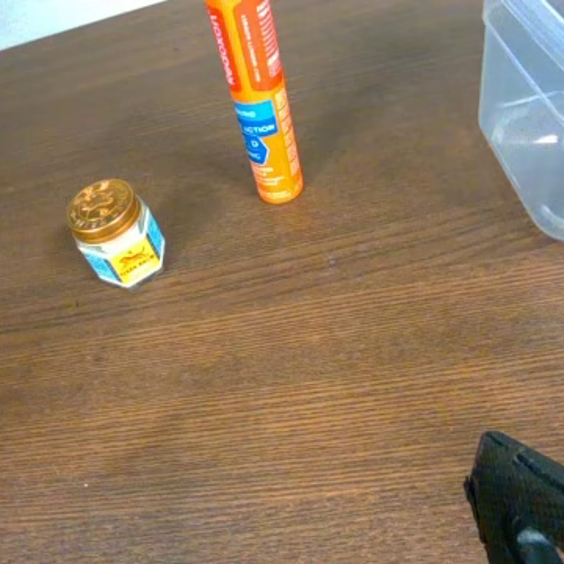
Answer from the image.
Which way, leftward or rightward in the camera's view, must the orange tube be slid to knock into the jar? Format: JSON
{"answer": "leftward"}

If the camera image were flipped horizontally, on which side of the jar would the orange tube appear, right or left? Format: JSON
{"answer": "left"}

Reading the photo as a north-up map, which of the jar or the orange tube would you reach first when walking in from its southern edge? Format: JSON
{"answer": "the jar"}

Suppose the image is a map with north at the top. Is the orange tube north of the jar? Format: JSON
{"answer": "yes"}

